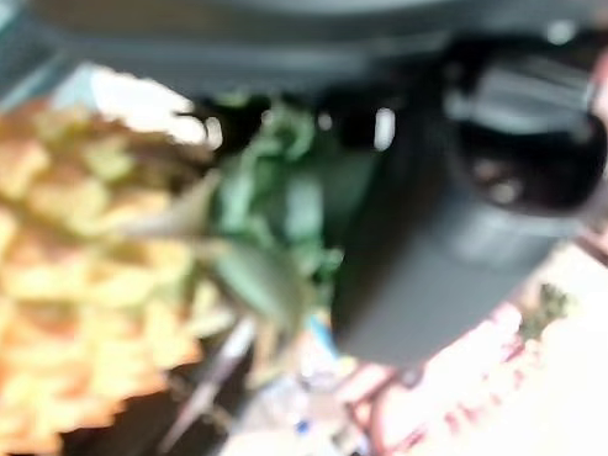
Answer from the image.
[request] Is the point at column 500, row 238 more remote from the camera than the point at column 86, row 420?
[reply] nope
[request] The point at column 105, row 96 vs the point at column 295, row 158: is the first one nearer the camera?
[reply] nope
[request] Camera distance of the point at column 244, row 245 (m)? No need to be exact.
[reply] roughly 0.11 m
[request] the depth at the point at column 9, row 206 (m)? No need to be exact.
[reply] roughly 0.10 m
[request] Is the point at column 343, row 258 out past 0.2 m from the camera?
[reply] nope
